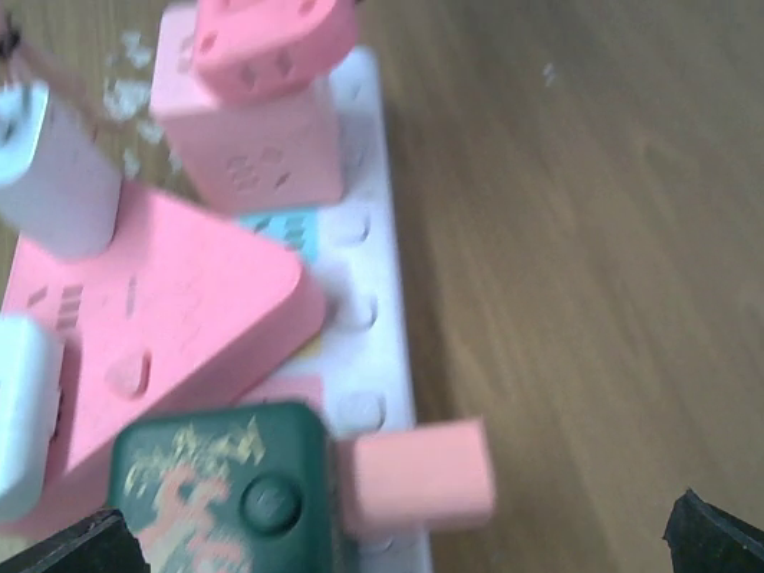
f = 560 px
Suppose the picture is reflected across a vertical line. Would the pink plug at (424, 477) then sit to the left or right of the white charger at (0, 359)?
Left
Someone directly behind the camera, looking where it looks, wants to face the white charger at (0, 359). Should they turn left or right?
Left
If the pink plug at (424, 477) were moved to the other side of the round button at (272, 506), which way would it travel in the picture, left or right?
Left
